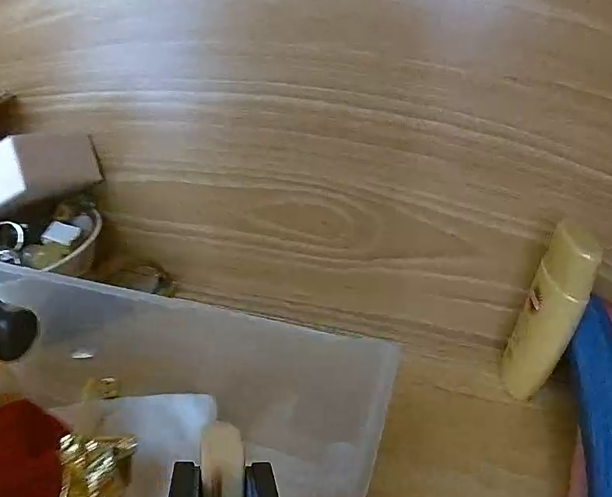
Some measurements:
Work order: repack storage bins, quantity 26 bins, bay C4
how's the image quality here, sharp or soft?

It's a bit soft and low-res, with pale glare on the wood near the top.

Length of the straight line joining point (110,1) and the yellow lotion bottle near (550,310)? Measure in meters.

0.289 m

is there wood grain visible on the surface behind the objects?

Yes, the wood grain shows clearly across the background.

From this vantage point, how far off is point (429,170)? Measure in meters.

0.259 m

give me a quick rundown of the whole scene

A translucent plastic bin sits at the lower left, holding something shiny gold, something red and a white item. Behind it at the left are a brownish box and a small container of odds and ends, all against a wood-grain background. A yellow bottle with a rounded cap is on the right, next to something blue.

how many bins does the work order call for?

26 bins

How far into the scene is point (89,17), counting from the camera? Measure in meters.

0.246 m

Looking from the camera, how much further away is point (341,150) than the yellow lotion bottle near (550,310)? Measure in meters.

0.038 m

